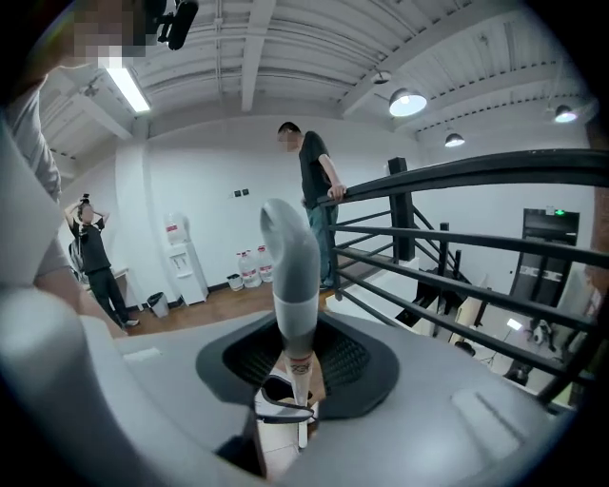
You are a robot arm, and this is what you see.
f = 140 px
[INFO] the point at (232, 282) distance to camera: 2.0 m
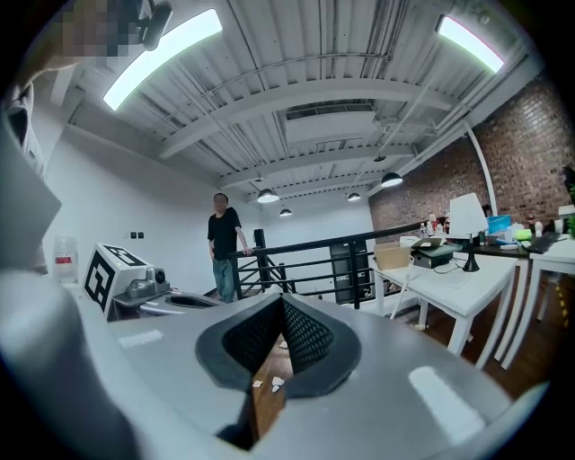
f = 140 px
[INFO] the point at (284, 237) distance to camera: 6.6 m
